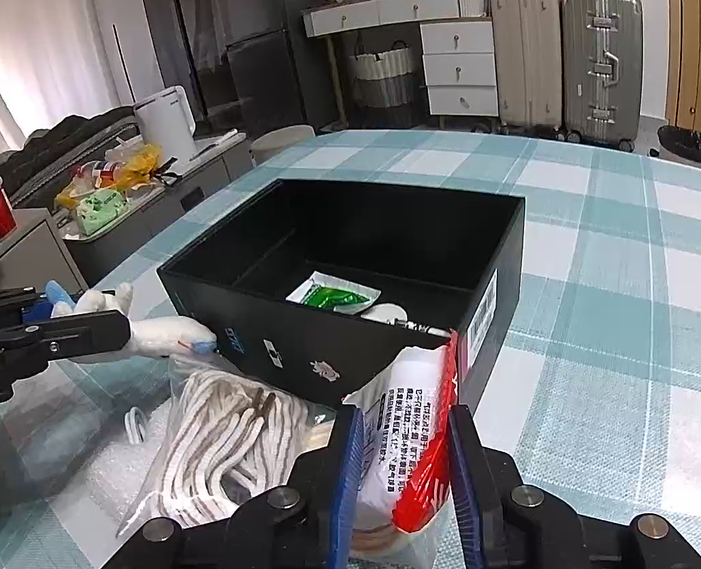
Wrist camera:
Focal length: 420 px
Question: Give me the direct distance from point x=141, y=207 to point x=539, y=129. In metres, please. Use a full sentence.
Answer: A string stretched from point x=141, y=207 to point x=539, y=129 would measure 1.638 m.

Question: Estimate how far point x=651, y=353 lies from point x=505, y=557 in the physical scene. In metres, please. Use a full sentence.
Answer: Going straight from point x=505, y=557 to point x=651, y=353 covers 0.197 m.

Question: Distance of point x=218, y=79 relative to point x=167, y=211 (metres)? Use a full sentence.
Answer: The real-world distance between point x=167, y=211 and point x=218, y=79 is approximately 2.015 m.

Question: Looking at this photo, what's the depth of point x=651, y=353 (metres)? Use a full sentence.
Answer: From the lens, point x=651, y=353 is about 0.193 m away.

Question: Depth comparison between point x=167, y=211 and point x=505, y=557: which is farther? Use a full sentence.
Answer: Seen from the camera, of point x=167, y=211 and point x=505, y=557 the further one is point x=167, y=211.

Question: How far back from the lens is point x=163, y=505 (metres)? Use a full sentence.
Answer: In camera coordinates, point x=163, y=505 has a depth of 0.109 m.

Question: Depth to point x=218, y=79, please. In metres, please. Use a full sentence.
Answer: The range from the camera to point x=218, y=79 is 2.511 m.

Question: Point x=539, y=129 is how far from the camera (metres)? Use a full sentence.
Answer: From the lens, point x=539, y=129 is about 1.677 m away.

